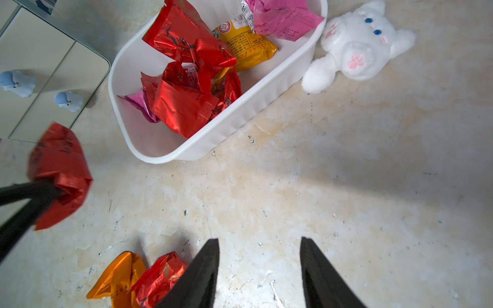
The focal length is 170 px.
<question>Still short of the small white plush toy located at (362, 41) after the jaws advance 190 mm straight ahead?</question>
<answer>Nope.</answer>
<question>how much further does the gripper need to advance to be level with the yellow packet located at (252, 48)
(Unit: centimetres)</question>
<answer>It's 16.5 cm.</answer>
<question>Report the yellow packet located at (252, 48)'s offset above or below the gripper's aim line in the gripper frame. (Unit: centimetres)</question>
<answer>Shift 9.8 cm up.</answer>
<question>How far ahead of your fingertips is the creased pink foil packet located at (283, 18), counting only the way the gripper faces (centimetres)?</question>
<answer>Still 11.6 cm.</answer>
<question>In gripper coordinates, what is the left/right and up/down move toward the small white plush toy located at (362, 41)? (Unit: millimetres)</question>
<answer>Move 107 mm right and 102 mm up.</answer>
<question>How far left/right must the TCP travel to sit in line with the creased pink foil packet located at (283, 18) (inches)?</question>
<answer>1.0 in right.</answer>
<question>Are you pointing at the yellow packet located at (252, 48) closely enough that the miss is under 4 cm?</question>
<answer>Nope.</answer>
